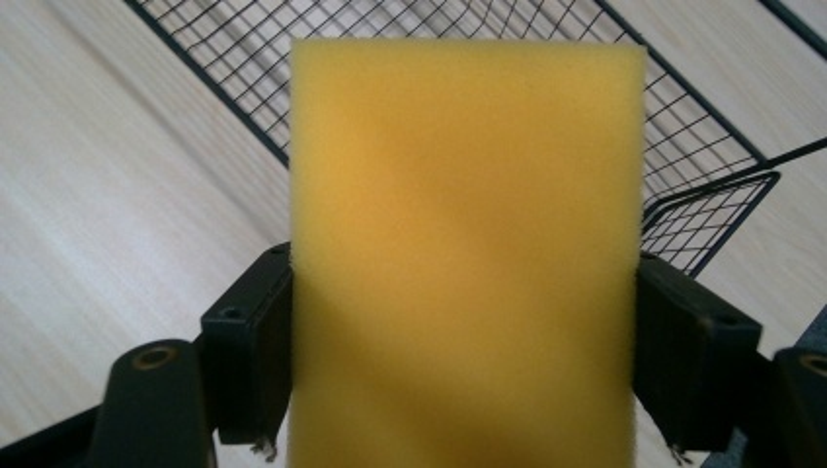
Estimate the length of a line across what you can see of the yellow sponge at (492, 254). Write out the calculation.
Real size ~ 6.6 cm
Endpoints: (292, 253), (637, 255)
Apparent size = sqrt((637 - 292)**2 + (255 - 253)**2) = 345 px
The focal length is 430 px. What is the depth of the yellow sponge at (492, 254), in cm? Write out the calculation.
Distance = focal length * real size / apparent size = 430 * 6.6 / 345 = 8.2 cm
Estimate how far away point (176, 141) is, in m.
0.235
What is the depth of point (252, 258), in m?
0.230
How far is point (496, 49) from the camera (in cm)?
7.5
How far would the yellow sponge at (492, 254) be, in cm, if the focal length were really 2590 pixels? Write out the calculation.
Distance = focal length * real size / apparent size = 2590 * 6.6 / 345 = 49.5 cm
